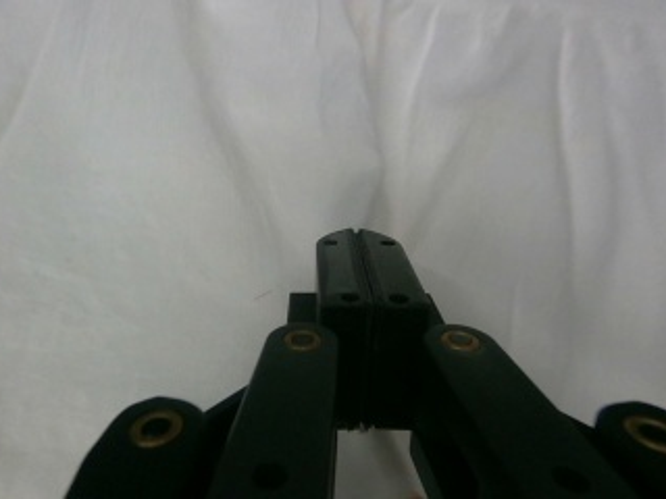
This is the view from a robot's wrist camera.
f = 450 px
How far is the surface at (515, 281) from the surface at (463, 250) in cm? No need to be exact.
2 centimetres
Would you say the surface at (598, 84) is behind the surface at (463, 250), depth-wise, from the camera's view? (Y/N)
Y
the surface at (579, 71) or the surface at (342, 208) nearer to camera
the surface at (342, 208)
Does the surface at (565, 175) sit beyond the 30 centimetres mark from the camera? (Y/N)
N
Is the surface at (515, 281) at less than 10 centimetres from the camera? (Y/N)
N
